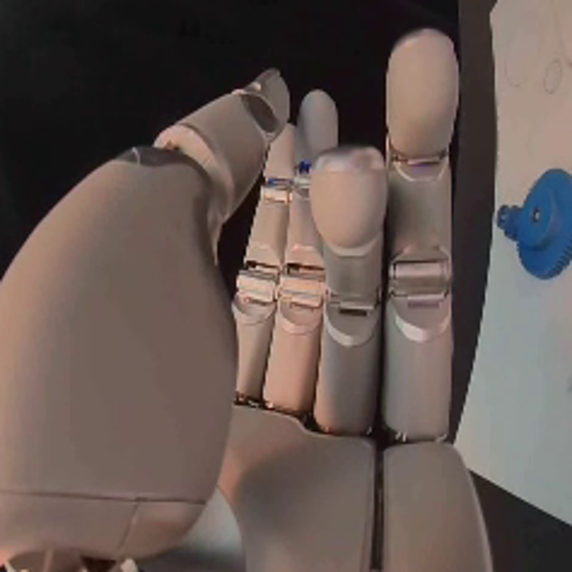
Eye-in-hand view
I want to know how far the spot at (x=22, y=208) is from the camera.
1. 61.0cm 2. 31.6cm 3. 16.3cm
1

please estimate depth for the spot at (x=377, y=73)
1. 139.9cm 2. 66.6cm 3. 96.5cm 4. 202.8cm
2

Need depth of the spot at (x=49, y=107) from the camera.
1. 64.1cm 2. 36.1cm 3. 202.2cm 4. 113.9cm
1

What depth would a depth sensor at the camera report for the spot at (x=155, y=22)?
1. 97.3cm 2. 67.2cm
2

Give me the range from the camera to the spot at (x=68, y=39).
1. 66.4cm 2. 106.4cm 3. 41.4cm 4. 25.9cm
1

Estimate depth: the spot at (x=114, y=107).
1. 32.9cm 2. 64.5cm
2

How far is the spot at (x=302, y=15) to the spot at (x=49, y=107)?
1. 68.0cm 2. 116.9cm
1

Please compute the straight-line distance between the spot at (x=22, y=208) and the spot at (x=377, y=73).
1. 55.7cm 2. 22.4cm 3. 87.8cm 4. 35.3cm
3

